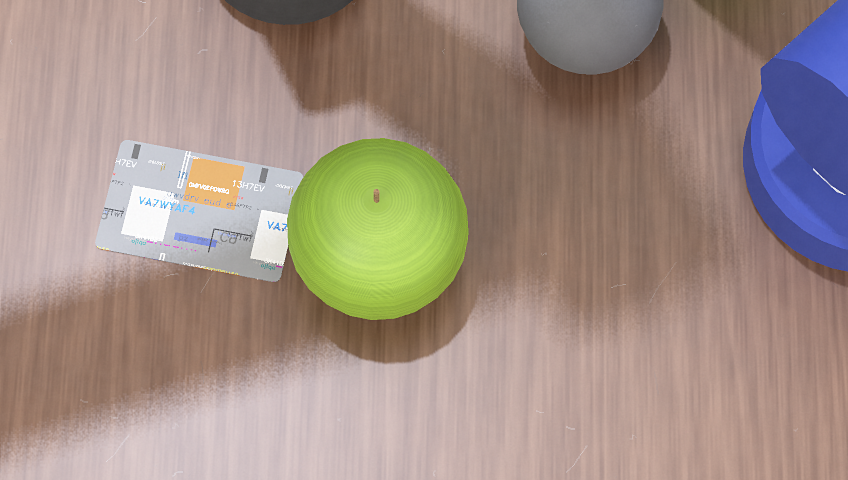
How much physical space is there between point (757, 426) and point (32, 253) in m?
0.334

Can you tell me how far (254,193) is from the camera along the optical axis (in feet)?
3.576

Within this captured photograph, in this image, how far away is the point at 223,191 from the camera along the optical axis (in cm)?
109.0

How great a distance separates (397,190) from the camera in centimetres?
101.4

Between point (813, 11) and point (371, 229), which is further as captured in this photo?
point (813, 11)

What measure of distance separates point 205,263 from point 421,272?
0.378 feet

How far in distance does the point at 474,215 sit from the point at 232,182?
0.112 meters

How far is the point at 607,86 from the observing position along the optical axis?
111.0 centimetres

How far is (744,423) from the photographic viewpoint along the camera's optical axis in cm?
105.6

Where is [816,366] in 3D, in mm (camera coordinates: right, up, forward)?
(175, -56, 1065)

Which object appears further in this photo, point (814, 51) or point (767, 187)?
point (767, 187)

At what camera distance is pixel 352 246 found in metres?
1.010

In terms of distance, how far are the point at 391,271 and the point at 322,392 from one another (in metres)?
0.078

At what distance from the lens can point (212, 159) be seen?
1095 mm

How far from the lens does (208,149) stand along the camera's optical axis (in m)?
1.098

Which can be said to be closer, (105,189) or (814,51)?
(814,51)

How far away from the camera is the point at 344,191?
1.015 metres

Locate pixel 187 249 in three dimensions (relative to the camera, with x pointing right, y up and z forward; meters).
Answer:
(-0.107, -0.004, 1.081)

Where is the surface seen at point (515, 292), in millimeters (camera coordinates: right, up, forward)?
(41, -24, 1076)

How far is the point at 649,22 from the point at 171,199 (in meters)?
0.231

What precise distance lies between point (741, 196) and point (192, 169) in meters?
0.251
